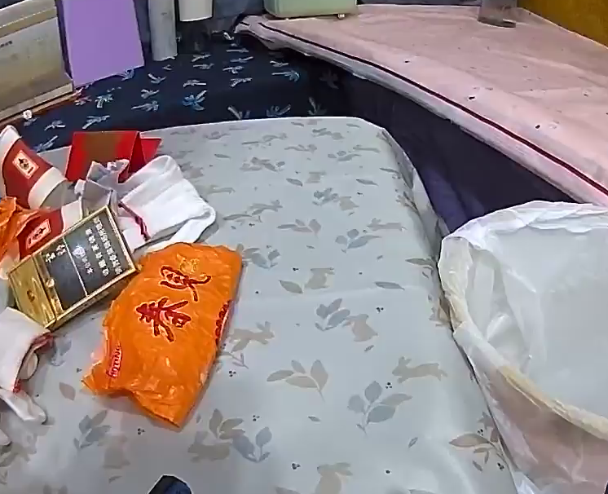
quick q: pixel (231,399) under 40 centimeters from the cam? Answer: Yep.
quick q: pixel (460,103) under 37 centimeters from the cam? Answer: Nope.
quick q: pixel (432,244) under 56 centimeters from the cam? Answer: Yep.
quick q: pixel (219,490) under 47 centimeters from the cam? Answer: Yep.
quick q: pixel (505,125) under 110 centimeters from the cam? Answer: Yep.
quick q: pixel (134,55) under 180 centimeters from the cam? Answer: Yep.
